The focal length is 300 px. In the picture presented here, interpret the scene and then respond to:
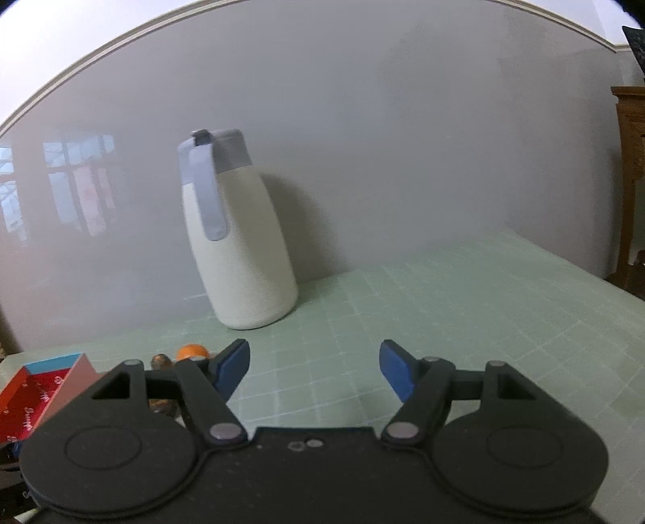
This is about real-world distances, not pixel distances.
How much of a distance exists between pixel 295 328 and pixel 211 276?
0.430 feet

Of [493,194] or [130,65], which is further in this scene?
[493,194]

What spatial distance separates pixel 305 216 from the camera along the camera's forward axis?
49.4cm

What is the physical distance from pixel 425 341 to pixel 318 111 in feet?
1.243

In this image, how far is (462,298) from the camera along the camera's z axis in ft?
1.171

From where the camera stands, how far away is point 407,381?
9.9 centimetres

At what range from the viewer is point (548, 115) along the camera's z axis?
0.458m

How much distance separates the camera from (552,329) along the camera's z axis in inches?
9.69

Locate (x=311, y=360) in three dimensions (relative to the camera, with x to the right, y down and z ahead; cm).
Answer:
(-0.5, 9.5, 32.1)

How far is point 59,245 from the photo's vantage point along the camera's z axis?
0.458m

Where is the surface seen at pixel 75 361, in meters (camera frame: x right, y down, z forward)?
(-0.341, 0.125, 0.312)

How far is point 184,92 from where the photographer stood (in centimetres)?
40.2

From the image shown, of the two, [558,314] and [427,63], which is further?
[427,63]

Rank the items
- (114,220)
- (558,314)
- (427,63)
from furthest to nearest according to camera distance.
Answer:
(114,220)
(427,63)
(558,314)

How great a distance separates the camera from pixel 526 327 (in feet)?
0.869

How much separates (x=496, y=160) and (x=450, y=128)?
0.403ft

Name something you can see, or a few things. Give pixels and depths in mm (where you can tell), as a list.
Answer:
- box (38, 387)
- wooden cabinet (633, 173)
- green grid mat (463, 322): 310 mm

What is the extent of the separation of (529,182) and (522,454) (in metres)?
0.672
